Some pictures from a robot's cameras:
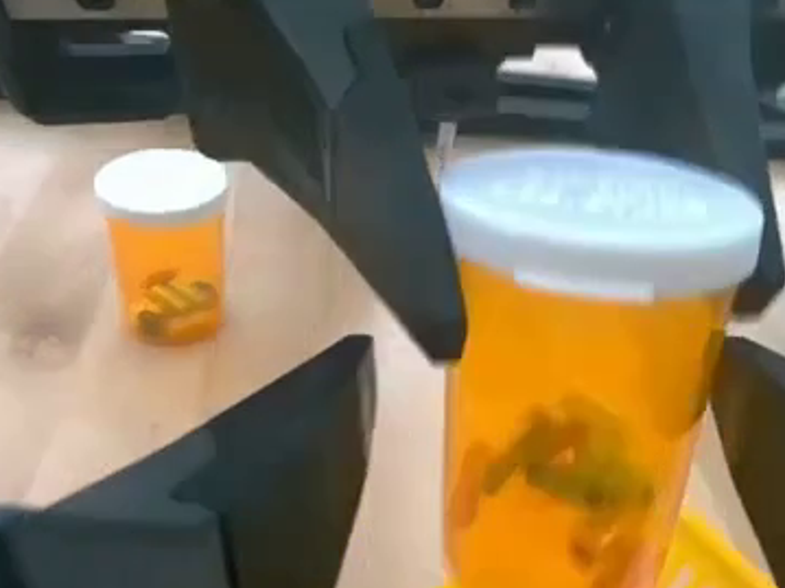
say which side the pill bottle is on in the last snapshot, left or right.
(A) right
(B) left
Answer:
(A) right
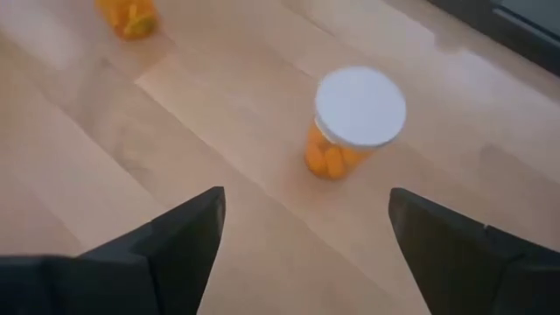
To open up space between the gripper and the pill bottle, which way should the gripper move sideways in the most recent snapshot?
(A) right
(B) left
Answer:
(A) right
